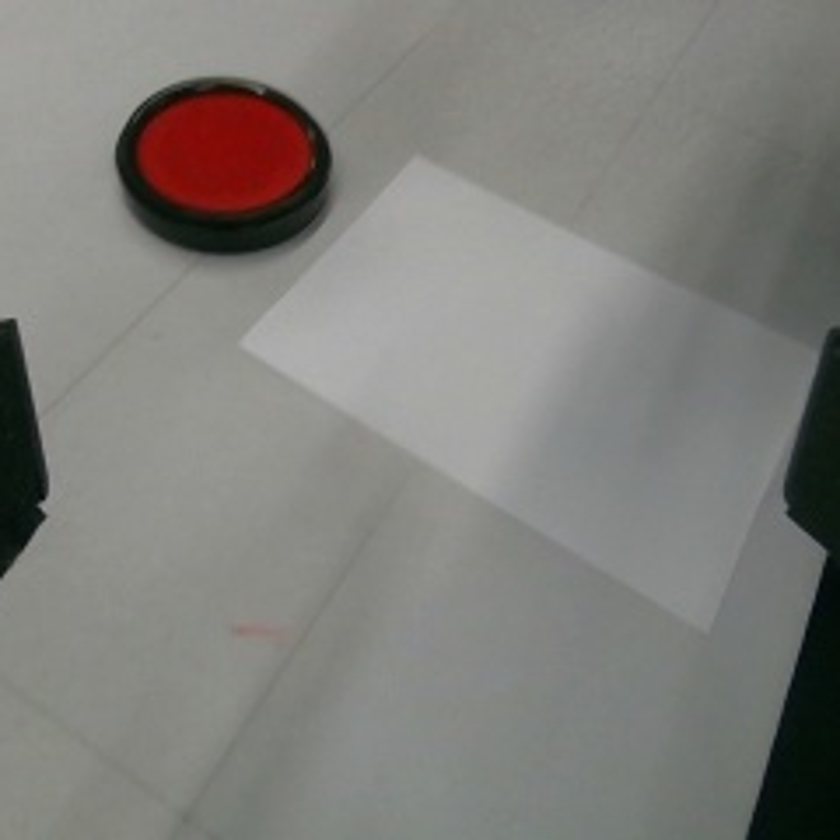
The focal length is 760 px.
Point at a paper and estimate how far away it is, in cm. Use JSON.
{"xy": [579, 386], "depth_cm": 22.7}
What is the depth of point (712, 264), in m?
0.257
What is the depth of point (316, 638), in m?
0.183
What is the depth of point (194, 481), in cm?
20.0
